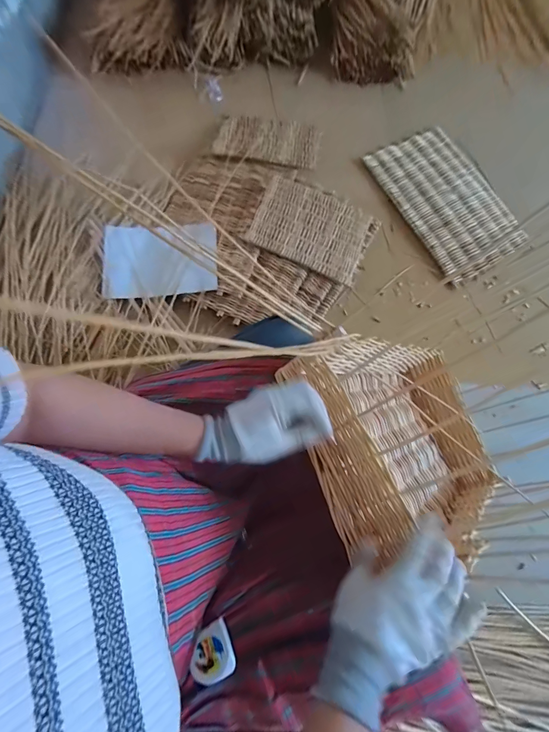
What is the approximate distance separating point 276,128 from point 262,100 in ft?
0.89

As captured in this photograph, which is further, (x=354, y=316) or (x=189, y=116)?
(x=189, y=116)

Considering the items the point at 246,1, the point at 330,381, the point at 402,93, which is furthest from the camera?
the point at 402,93

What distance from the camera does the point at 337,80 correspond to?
1225 mm

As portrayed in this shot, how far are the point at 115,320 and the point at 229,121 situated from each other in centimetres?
76.4

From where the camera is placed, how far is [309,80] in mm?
1237

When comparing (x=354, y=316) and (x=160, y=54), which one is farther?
(x=160, y=54)

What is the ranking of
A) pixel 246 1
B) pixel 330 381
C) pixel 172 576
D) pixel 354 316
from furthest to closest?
pixel 246 1 > pixel 354 316 > pixel 330 381 > pixel 172 576

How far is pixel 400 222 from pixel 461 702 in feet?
3.64

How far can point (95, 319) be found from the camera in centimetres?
91.7

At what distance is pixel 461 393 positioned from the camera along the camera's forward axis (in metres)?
0.85

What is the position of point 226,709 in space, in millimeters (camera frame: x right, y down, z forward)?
(-55, 391, 387)

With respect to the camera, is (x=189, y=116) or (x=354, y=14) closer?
(x=354, y=14)

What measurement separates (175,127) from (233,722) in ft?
5.27

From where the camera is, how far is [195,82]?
3.951 feet

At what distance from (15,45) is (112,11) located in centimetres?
31.7

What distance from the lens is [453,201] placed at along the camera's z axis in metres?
1.06

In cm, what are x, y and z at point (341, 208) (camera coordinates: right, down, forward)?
(19.9, -46.9, 101.3)

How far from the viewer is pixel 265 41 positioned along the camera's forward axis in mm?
1160

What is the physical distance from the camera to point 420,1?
1290mm

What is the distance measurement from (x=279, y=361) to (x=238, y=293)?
0.43m

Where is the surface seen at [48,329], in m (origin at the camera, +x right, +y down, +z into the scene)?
(-0.584, -0.094, 0.876)

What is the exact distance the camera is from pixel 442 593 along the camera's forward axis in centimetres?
35.4
